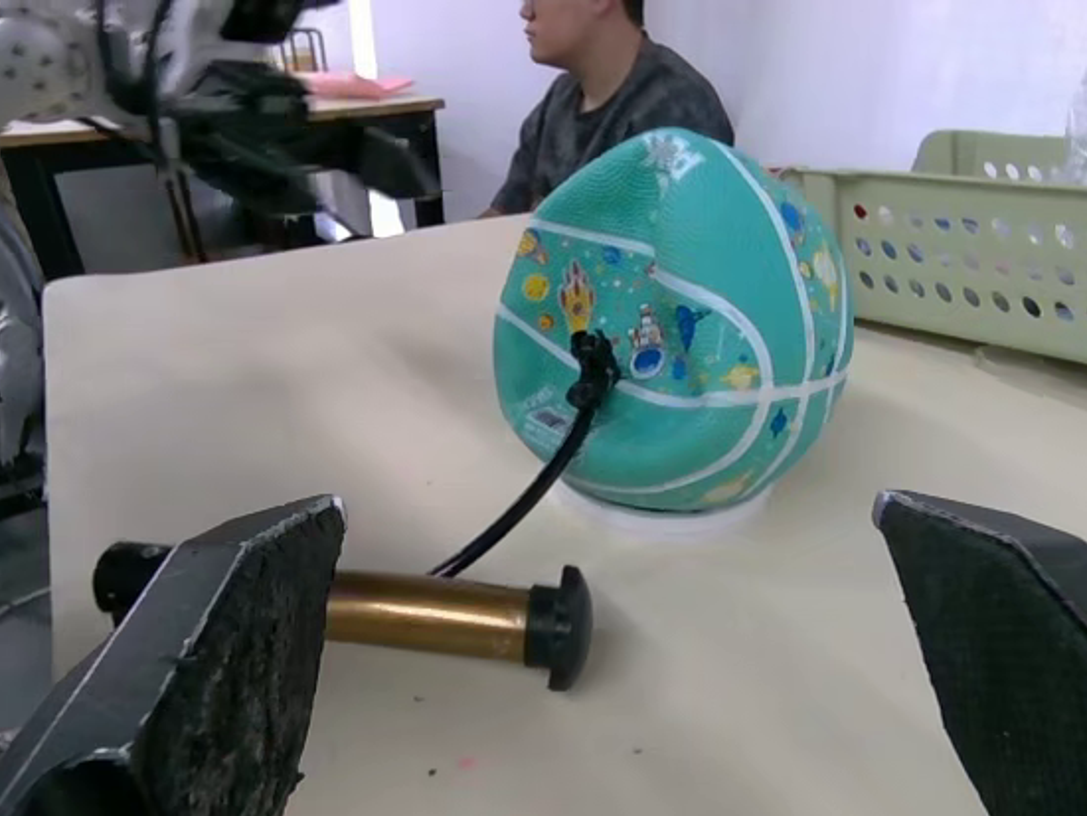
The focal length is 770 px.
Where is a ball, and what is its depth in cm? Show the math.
Position in the image: (670, 247)
Endpoints: (607, 500), (745, 157)
Size in the image = √((745 - 607)² + (500 - 157)²) = 370 px
Real size ≈ 15.7 cm
Depth = focal length · real size / size in the image = 770 · 15.7 / 370 = 32.7 cm
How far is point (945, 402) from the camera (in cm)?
47.1
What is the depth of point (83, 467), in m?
0.440
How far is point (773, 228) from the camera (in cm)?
30.8
